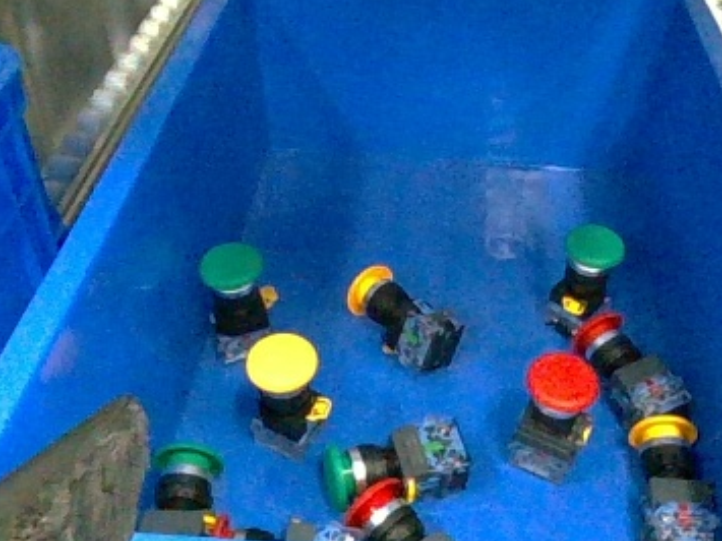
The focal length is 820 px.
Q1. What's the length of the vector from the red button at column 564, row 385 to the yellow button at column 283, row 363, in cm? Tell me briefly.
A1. Just about 15.4cm.

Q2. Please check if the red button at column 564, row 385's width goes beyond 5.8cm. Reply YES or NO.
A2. NO

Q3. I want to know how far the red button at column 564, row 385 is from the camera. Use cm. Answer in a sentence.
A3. I'd estimate 44.0cm.

